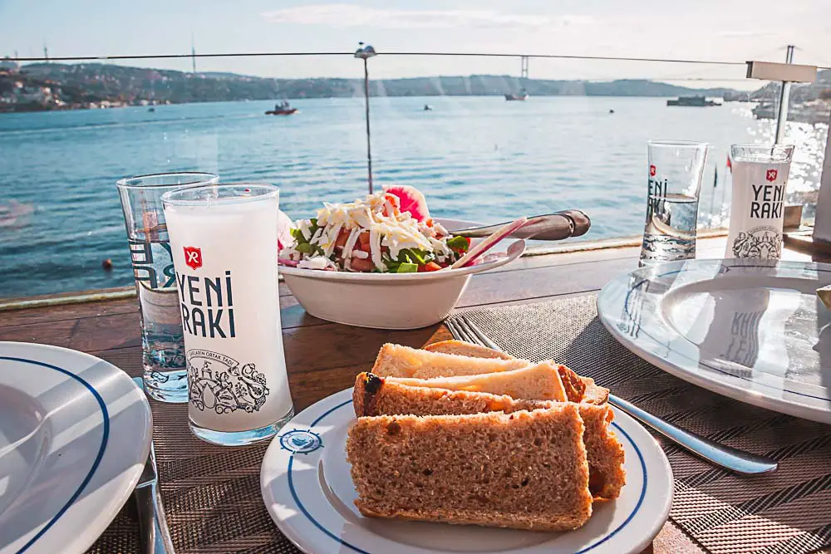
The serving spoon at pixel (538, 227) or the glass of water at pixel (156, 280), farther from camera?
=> serving spoon
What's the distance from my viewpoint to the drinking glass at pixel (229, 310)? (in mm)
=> 467
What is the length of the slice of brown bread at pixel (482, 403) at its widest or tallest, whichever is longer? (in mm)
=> 128
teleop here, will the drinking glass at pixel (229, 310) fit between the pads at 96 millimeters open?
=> yep
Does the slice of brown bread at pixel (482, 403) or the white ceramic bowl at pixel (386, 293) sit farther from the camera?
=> white ceramic bowl
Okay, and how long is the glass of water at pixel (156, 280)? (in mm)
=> 132
